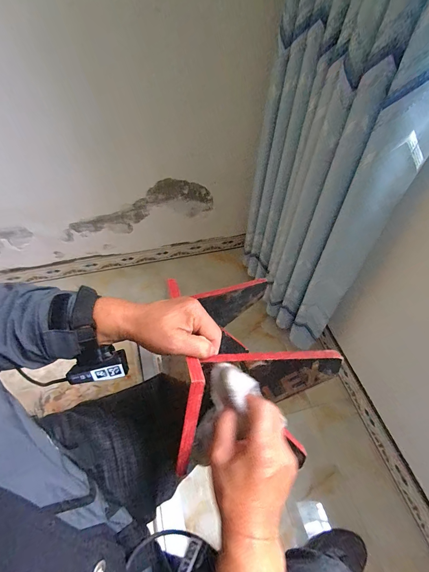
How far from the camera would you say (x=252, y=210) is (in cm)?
106.2

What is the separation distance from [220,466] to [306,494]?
2.358ft

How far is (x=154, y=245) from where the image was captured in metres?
1.257

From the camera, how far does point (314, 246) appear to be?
77.5 cm

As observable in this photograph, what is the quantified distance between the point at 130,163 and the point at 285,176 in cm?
49.2

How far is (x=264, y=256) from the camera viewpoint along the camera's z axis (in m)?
1.087

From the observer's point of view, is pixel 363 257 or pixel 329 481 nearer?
pixel 363 257

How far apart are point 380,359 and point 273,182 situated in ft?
2.208

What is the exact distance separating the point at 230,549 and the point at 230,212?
1.101m

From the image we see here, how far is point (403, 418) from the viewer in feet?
2.965

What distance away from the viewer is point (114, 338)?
0.352m

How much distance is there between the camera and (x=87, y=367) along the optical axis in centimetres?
35.3

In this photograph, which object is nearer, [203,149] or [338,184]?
[338,184]

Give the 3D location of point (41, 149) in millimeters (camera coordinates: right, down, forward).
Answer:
(-475, -376, 783)

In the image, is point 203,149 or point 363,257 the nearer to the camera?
point 363,257

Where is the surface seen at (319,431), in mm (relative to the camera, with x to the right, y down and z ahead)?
(341, 472, 929)

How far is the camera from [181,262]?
133.9cm

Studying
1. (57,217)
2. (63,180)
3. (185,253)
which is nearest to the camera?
(63,180)

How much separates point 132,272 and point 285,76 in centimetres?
93.8

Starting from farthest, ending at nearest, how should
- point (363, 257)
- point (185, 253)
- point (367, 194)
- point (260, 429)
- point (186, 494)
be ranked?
1. point (185, 253)
2. point (186, 494)
3. point (363, 257)
4. point (367, 194)
5. point (260, 429)

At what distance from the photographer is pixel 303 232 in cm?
79.9

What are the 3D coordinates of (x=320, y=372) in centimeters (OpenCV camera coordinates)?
(13.7, 11.2, 36.9)
